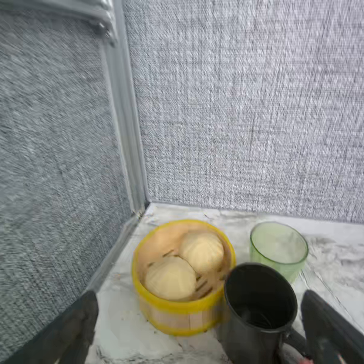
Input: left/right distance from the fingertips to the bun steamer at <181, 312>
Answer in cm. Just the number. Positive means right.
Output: -1.7
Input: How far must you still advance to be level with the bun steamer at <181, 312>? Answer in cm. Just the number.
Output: 9.6
